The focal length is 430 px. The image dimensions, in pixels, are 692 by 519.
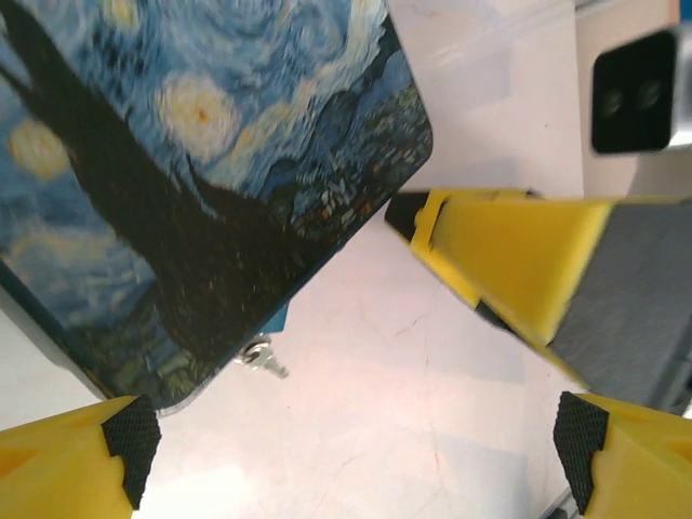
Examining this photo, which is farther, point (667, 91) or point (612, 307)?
point (667, 91)

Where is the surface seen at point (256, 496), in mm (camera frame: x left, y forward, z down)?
(45, 208, 118)

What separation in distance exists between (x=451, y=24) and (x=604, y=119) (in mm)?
256

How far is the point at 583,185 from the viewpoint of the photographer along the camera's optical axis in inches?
27.09

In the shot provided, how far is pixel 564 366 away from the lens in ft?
0.331

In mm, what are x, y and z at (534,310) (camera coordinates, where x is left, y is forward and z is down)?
(-43, 98, 12)

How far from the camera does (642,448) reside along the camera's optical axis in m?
0.067

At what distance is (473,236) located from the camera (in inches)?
4.36

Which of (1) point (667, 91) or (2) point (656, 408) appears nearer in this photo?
(2) point (656, 408)

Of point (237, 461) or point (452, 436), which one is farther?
point (452, 436)

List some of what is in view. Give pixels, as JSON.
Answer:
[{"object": "teal padlock", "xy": [278, 318]}]

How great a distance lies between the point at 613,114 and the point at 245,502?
0.238 meters

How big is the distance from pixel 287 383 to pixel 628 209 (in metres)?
0.180

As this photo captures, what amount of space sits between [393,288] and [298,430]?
11.4cm

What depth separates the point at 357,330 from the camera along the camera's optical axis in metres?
0.267

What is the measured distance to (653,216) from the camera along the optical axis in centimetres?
9.4

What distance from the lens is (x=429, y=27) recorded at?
0.353 m

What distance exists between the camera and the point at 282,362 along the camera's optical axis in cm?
22.5
